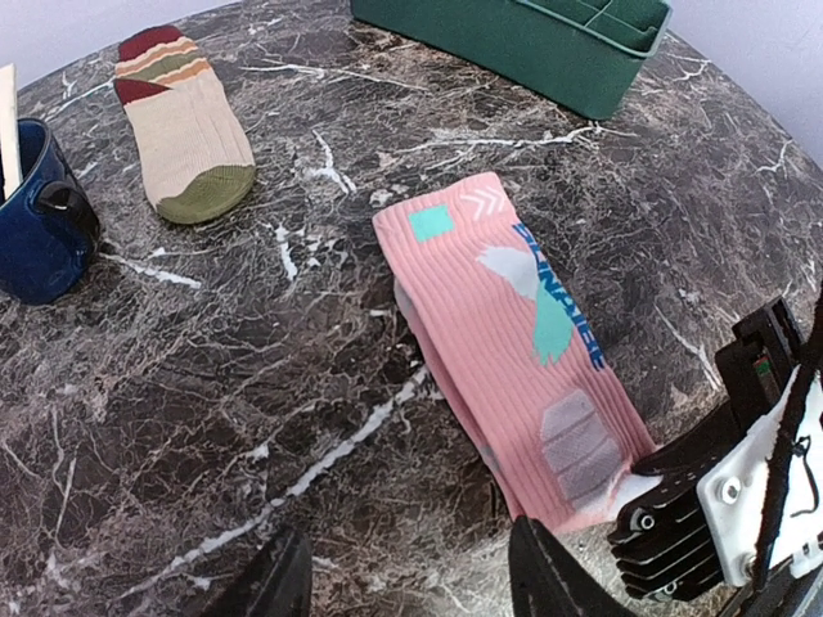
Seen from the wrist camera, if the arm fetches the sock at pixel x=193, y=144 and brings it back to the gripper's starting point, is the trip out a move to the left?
Yes
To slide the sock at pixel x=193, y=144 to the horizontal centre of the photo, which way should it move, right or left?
Right
